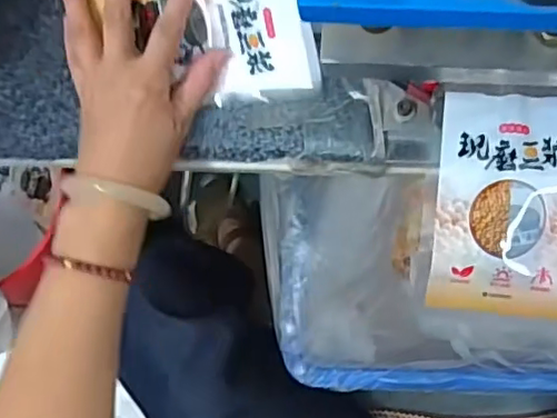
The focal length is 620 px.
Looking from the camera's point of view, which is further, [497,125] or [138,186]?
[138,186]

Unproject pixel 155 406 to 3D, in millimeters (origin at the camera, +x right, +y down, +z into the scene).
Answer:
(-113, 190, 635)

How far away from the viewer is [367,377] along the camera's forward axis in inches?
22.15

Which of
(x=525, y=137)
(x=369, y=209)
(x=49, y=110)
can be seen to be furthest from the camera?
(x=369, y=209)

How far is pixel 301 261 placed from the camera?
1.937ft

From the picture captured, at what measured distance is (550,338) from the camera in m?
0.601

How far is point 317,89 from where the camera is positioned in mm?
451

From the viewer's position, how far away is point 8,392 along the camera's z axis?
1.286ft

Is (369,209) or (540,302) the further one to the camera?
(369,209)

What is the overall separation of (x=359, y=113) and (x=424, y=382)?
25.2 cm

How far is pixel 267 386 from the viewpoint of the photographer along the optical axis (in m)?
0.606

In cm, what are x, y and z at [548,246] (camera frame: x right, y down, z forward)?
(17.7, 2.5, 38.2)

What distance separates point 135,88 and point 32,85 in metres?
0.105

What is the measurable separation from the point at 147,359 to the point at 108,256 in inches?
9.49

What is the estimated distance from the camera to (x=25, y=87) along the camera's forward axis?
0.502 metres

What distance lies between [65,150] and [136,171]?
0.080 m

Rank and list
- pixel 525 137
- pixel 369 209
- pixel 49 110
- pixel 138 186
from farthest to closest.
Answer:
1. pixel 369 209
2. pixel 49 110
3. pixel 138 186
4. pixel 525 137

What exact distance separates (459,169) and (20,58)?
33.9cm

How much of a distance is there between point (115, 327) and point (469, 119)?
0.264m

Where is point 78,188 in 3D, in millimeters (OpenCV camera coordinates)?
(-130, -14, 450)

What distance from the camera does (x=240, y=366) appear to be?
0.608m

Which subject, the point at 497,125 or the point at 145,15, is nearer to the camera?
the point at 497,125

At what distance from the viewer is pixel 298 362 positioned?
1.888ft
